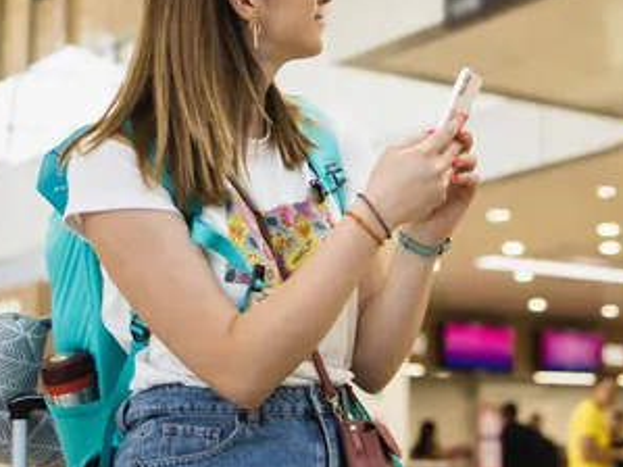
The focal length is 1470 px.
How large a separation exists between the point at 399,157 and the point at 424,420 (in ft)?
60.9

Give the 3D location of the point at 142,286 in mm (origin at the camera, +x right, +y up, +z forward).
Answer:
(-148, -47, 1313)

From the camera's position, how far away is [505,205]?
11.9 meters

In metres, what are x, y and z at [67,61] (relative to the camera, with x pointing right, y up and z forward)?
(-2.54, 1.80, 15.56)

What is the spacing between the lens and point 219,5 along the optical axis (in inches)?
58.1

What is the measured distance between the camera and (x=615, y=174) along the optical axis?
10.8m

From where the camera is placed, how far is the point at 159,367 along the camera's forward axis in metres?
1.35

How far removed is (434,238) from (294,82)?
10.00m

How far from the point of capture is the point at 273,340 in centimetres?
125

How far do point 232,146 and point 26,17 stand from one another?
1612 centimetres

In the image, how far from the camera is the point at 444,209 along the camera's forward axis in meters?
1.46

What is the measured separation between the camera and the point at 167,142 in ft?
4.56

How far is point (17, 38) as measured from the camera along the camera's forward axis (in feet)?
56.1

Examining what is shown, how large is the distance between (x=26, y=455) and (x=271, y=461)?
60 centimetres

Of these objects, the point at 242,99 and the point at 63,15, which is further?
the point at 63,15

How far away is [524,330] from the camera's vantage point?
68.0 feet

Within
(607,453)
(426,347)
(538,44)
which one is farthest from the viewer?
(426,347)

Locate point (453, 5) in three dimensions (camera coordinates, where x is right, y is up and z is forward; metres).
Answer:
(0.69, 1.12, 7.18)

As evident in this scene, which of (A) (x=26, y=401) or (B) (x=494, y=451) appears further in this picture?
(B) (x=494, y=451)

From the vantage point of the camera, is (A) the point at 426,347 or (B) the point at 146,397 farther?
(A) the point at 426,347

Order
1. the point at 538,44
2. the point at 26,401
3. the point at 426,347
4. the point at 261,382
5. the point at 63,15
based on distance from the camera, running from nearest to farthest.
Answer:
the point at 261,382 → the point at 26,401 → the point at 538,44 → the point at 63,15 → the point at 426,347

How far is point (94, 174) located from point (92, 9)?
1444 cm
